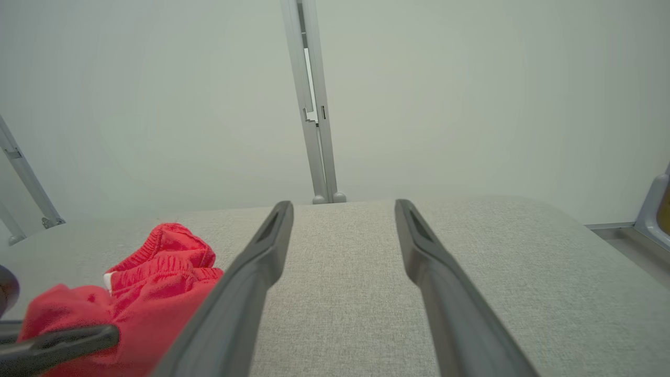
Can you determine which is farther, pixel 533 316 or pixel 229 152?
pixel 229 152

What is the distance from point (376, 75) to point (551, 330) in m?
0.57

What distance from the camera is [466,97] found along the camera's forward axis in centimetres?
62.3

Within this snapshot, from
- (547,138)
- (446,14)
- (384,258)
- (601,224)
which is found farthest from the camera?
(601,224)

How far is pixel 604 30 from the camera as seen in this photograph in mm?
530

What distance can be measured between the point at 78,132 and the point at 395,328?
982 millimetres

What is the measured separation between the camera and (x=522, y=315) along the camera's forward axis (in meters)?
0.22

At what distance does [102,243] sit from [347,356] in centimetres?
44.5

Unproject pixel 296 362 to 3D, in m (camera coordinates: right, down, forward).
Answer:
(-0.032, 0.142, 0.207)

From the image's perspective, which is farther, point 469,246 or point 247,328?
point 469,246

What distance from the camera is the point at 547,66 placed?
576 mm

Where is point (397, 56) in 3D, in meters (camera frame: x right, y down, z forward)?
(0.145, -0.305, 0.599)

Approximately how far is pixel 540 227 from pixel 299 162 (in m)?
0.55

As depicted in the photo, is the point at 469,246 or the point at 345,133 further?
the point at 345,133

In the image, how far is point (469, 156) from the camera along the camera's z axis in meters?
0.68

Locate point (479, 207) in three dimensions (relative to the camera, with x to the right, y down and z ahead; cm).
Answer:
(22.2, 3.1, 39.7)

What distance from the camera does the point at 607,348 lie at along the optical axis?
189 millimetres

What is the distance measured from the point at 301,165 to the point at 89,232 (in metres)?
0.47

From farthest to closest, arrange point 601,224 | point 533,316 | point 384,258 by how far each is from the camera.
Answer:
point 601,224, point 384,258, point 533,316

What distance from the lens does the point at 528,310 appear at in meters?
0.23

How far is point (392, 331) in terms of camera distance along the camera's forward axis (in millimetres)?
223

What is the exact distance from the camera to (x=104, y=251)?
1.264 ft

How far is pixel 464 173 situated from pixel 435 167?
79 mm
